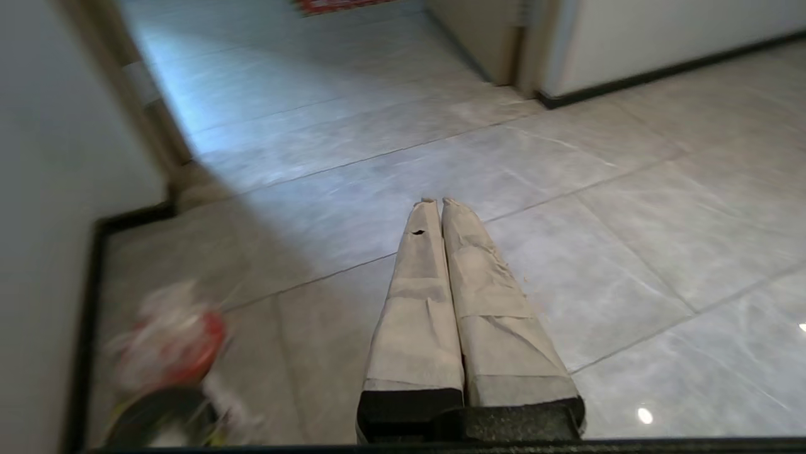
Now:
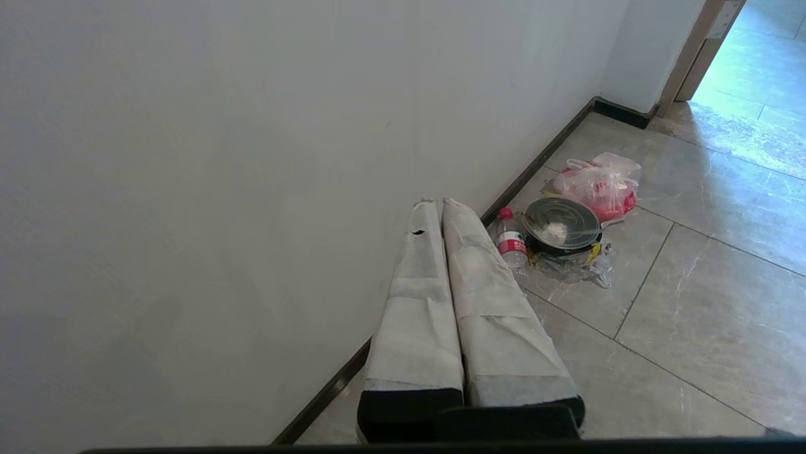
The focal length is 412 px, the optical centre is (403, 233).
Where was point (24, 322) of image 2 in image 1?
out of view
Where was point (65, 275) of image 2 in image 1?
out of view
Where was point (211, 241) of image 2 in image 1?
out of view
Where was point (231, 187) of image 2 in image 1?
out of view
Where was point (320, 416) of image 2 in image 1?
out of view
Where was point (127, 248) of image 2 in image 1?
out of view
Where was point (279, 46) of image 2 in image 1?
out of view
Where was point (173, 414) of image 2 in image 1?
out of view
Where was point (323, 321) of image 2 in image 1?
out of view
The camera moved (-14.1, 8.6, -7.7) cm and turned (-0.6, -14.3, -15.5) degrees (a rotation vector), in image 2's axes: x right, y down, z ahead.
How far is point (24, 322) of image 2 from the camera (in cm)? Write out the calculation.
In image 1: out of view, so can't triangulate
Estimated depth: about 29.9 cm
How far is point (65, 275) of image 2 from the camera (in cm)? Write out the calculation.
In image 1: out of view, so can't triangulate
Estimated depth: about 30.5 cm
